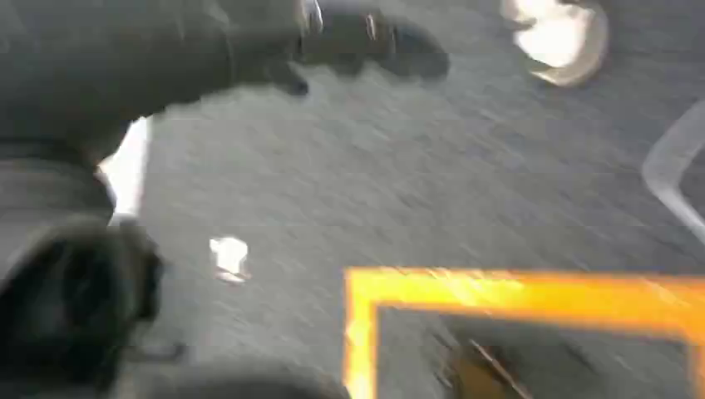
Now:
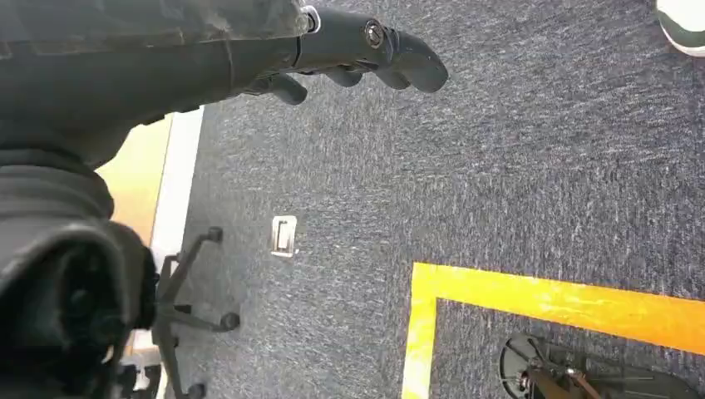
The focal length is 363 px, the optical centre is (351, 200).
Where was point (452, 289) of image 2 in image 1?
[383, 290]
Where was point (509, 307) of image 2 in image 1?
[435, 301]
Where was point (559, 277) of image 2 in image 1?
[474, 271]
